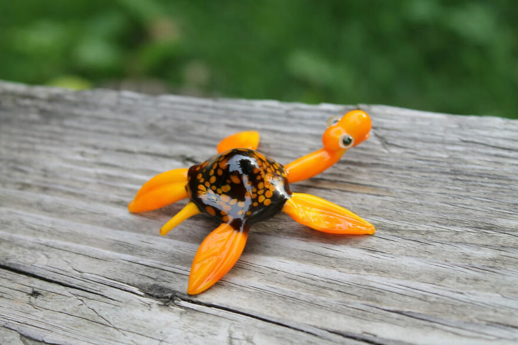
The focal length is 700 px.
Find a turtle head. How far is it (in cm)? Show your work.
Pixel: (347, 130)
Endpoints: (324, 143), (369, 118)
Apparent size = sqrt((369 - 324)^2 + (143 - 118)^2) = 51 px
Physical size: about 1.3 cm
Depth = focal length * physical size / apparent size = 700 * 1.3 / 51 = 17.8 cm
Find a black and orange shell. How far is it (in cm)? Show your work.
Pixel: (238, 187)
Endpoints: (188, 185), (289, 189)
Apparent size = sqrt((289 - 188)^2 + (189 - 185)^2) = 101 px
Physical size: about 2.4 cm
Depth = focal length * physical size / apparent size = 700 * 2.4 / 101 = 16.6 cm
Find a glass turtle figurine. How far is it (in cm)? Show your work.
Pixel: (252, 195)
Endpoints: (130, 211), (368, 135)
Apparent size = sqrt((368 - 130)^2 + (211 - 135)^2) = 250 px
Physical size: about 5.9 cm
Depth = focal length * physical size / apparent size = 700 * 5.9 / 250 = 16.5 cm
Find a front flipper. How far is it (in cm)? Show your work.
Pixel: (325, 215)
Endpoints: (286, 202), (373, 231)
Apparent size = sqrt((373 - 286)^2 + (231 - 202)^2) = 92 px
Physical size: about 2.1 cm
Depth = focal length * physical size / apparent size = 700 * 2.1 / 92 = 16.0 cm
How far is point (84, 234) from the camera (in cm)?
17.3
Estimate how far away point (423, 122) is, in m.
0.19
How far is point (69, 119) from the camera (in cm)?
21.6
